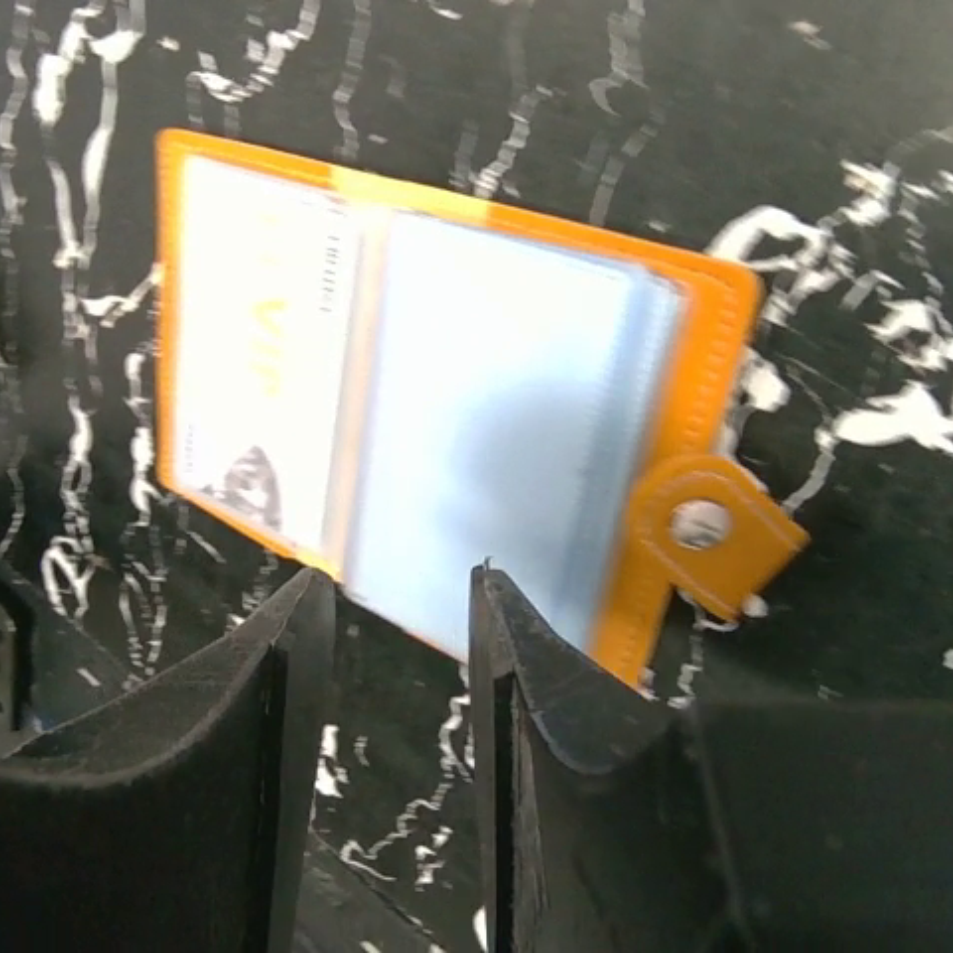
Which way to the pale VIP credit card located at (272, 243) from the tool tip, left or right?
Left.

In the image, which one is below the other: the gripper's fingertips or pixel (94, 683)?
Pixel (94, 683) appears below the gripper's fingertips in the image.

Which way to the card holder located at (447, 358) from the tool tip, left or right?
Right.

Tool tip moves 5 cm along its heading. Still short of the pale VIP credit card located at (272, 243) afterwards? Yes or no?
yes

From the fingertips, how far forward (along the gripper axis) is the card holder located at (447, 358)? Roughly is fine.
Looks like 0.06 m.

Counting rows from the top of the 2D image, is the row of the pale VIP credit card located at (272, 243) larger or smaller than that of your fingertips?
The row number is smaller for the pale VIP credit card located at (272, 243).

